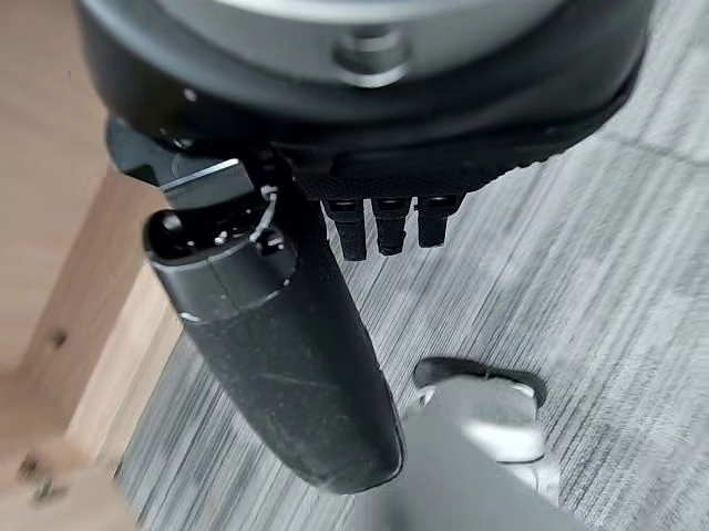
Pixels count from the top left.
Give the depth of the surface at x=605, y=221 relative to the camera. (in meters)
0.463 m
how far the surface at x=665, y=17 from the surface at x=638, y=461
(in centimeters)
60.7 cm
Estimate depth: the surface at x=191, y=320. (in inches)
2.7 in
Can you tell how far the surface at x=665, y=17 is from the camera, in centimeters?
45.2 cm
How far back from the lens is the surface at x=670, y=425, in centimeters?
41.0 cm
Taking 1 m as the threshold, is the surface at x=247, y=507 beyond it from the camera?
Nope
